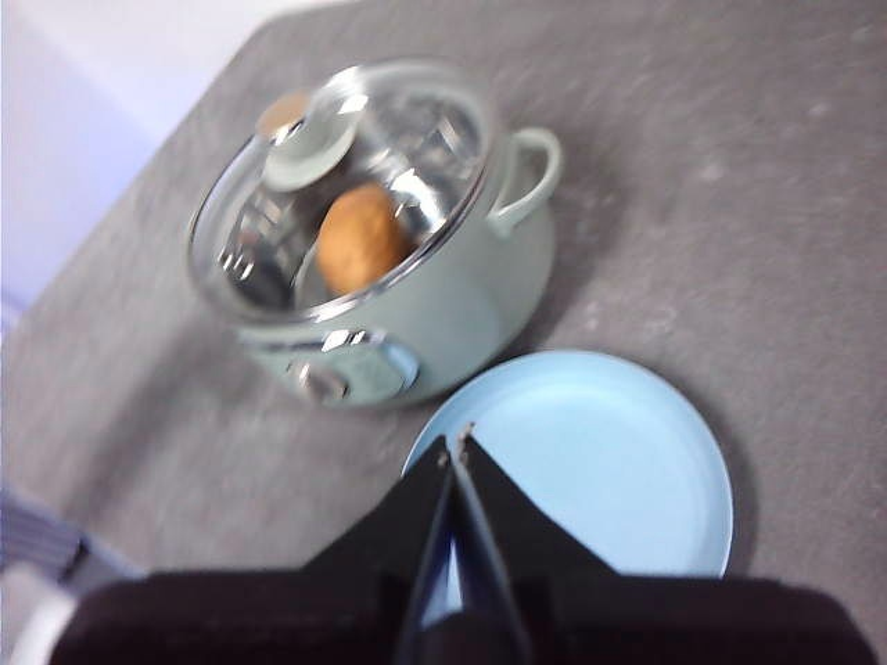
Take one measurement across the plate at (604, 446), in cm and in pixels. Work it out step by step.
Physical span ≈ 18.2 cm
Endpoints: (458, 389), (731, 516)
Span in the image = sqrt((731 - 458)^2 + (516 - 389)^2) = 301 px
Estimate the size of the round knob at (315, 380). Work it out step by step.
Physical span ≈ 3.9 cm
Endpoints: (289, 368), (344, 395)
Span in the image = sqrt((344 - 289)^2 + (395 - 368)^2) = 61 px
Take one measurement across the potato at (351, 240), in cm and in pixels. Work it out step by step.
Physical span ≈ 6.2 cm
Endpoints: (318, 258), (395, 219)
Span in the image = sqrt((395 - 318)^2 + (258 - 219)^2) = 86 px
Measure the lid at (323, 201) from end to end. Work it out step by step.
Physical span ≈ 22.6 cm
Endpoints: (207, 297), (467, 83)
Span in the image = sqrt((467 - 207)^2 + (297 - 83)^2) = 337 px
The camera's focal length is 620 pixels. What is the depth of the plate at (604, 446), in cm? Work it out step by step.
Depth = focal length * physical span / span in the image = 620 * 18.2 / 301 = 37.5 cm
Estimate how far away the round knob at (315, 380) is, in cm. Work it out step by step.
Depth = focal length * physical span / span in the image = 620 * 3.9 / 61 = 39.6 cm
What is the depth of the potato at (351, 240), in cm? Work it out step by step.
Depth = focal length * physical span / span in the image = 620 * 6.2 / 86 = 44.7 cm
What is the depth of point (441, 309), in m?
0.378
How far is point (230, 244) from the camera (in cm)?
46.6
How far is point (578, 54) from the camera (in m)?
0.608
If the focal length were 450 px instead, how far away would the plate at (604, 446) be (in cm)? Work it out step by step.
Depth = focal length * physical span / span in the image = 450 * 18.2 / 301 = 27.2 cm
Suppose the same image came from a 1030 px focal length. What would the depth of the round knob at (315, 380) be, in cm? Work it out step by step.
Depth = focal length * physical span / span in the image = 1030 * 3.9 / 61 = 65.9 cm
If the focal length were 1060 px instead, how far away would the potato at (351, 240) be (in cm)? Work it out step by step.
Depth = focal length * physical span / span in the image = 1060 * 6.2 / 86 = 76.4 cm
